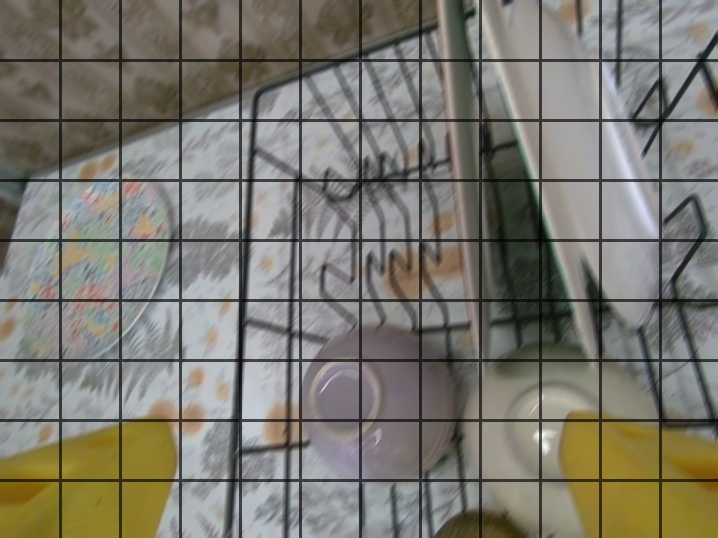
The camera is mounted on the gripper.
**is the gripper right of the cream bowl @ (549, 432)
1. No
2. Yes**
1

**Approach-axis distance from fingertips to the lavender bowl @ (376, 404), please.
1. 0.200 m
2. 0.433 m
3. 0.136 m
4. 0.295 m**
3

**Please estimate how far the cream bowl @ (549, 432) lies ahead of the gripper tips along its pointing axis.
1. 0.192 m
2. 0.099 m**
2

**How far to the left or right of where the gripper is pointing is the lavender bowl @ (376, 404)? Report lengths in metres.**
0.008 m right.

